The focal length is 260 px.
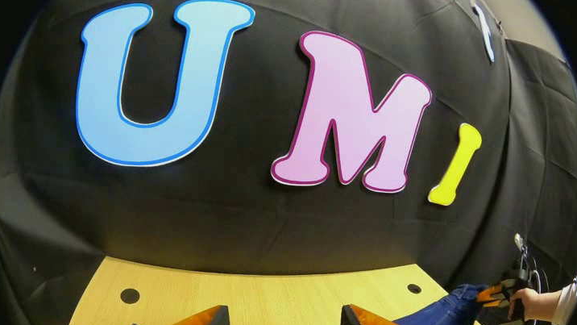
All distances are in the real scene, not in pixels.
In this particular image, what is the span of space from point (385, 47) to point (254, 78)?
0.262 metres

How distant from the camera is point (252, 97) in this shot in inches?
15.80

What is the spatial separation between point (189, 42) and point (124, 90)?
0.428 ft

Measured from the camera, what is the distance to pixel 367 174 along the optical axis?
20.22 inches

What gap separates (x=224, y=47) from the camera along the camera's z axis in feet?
1.138

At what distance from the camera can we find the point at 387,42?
0.425 metres

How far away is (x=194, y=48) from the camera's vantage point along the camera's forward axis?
336mm

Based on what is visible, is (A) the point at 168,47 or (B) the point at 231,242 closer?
(A) the point at 168,47

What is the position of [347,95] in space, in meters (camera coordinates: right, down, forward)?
(0.104, -0.137, 0.437)

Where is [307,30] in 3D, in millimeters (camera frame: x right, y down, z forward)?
(31, -253, 379)

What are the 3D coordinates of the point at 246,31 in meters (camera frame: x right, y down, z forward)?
(-0.063, -0.237, 0.356)

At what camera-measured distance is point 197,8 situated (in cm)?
31.2

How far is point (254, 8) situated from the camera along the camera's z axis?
0.342m

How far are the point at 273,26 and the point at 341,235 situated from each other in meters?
0.507

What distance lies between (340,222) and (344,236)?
51 mm

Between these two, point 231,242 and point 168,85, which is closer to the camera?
point 168,85

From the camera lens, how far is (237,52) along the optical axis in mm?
364

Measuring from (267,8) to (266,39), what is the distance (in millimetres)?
67

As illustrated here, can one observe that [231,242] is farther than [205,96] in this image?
Yes

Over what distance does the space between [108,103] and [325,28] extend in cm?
38.0

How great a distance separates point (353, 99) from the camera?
44.2 cm
